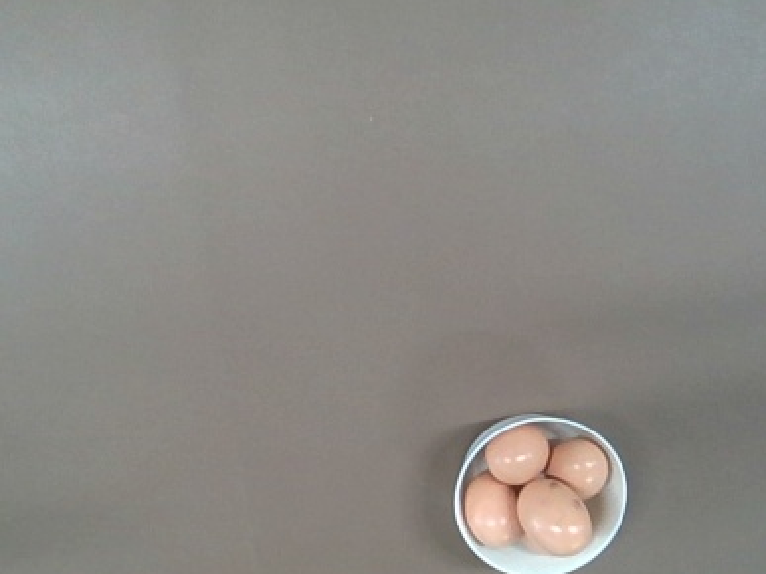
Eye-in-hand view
Give your best guess for how wide the orange-brown egg at pixel <487, 501> is. Measure in centimetres. Answer in JSON.
Answer:
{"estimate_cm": 3.4}
What is the depth value of the orange-brown egg at pixel <487, 501> (centimetres)? Answer in JSON.
Answer:
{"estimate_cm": 52.4}
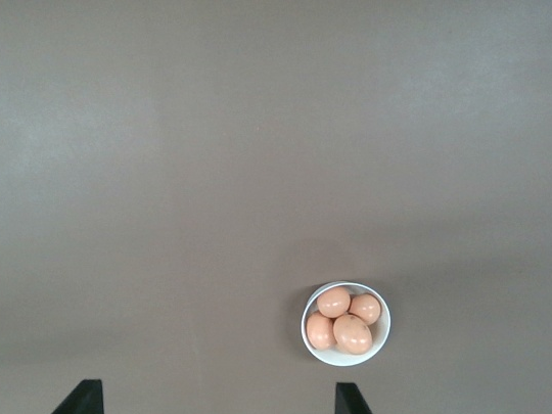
What is the depth value of the orange-brown egg at pixel <365, 306> (centimetres)? Answer in JSON.
Answer:
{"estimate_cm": 51.8}
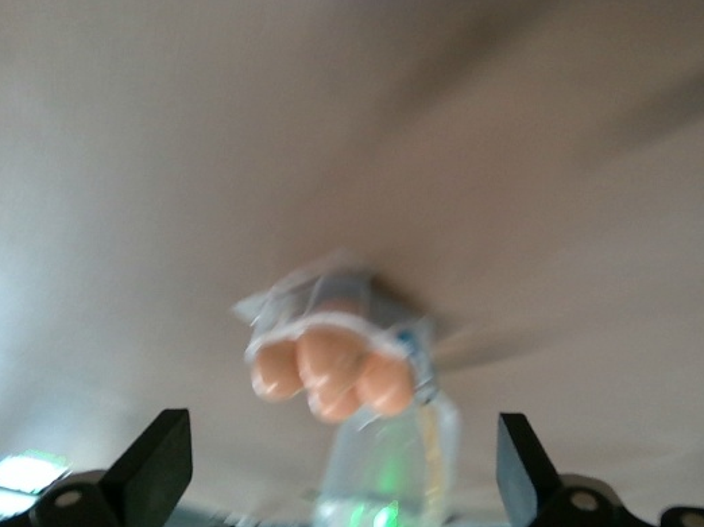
What is the depth value of the orange-brown egg at pixel <331, 352> (centimetres)? Answer in JSON.
Answer:
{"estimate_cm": 31.2}
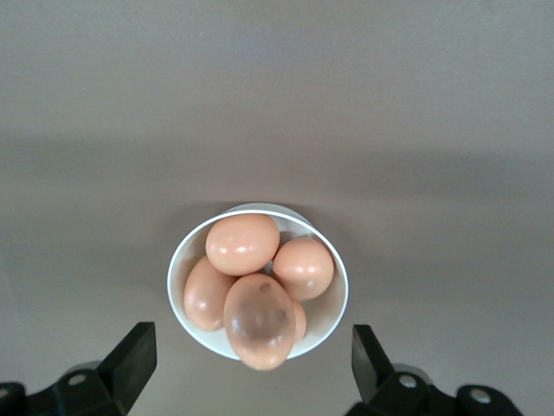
What is the depth value of the orange-brown egg at pixel <241, 242> (centimetres)? Answer in JSON.
Answer:
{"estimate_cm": 20.5}
